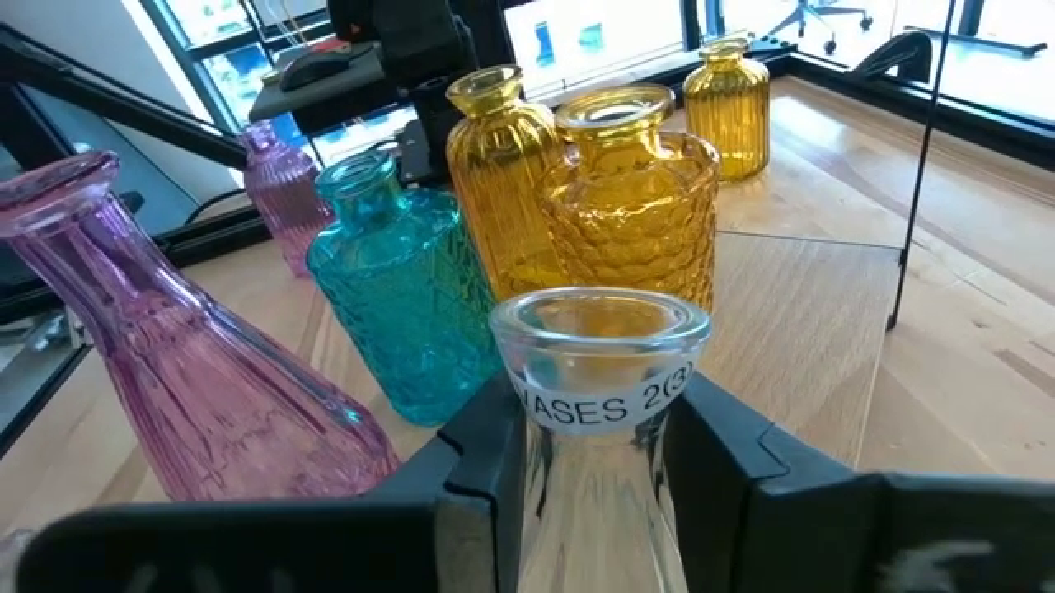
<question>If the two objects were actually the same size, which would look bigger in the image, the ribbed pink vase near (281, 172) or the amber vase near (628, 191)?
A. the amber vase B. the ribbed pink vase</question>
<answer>A.</answer>
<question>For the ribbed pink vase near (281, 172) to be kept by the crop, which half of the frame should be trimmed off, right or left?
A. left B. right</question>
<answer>B.</answer>
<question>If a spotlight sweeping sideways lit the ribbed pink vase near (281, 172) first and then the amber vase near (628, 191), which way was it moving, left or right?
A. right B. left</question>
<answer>A.</answer>
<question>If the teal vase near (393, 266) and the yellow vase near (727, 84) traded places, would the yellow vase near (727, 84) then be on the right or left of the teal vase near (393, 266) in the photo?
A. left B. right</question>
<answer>A.</answer>
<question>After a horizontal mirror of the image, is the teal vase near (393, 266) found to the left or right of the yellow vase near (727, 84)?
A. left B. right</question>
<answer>B.</answer>
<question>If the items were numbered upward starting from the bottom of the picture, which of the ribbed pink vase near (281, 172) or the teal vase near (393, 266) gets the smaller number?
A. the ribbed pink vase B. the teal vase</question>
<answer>B.</answer>
